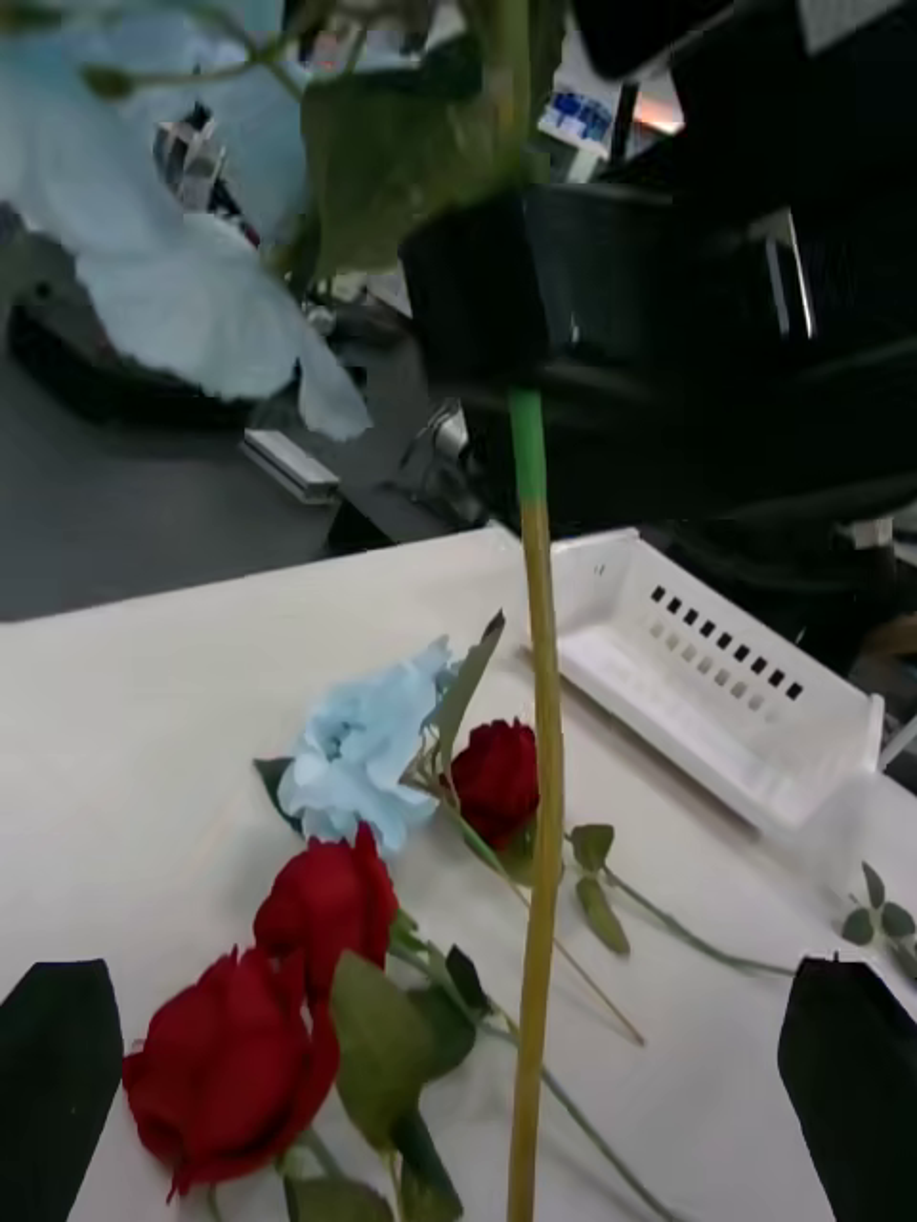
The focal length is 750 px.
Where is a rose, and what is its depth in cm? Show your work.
Position in the image: (237, 1066)
Endpoints: (135, 1115), (329, 1018)
Apparent span = √((329 − 135)² + (1115 − 1018)²) = 217 px
Physical span ≈ 8.1 cm
Distance from the camera = focal length × physical span ÷ apparent span = 750 × 8.1 ÷ 217 = 28.0 cm
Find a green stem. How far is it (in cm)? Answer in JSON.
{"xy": [581, 1121], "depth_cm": 38.3}
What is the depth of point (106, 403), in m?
2.468
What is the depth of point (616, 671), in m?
0.912
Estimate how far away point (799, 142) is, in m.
0.118
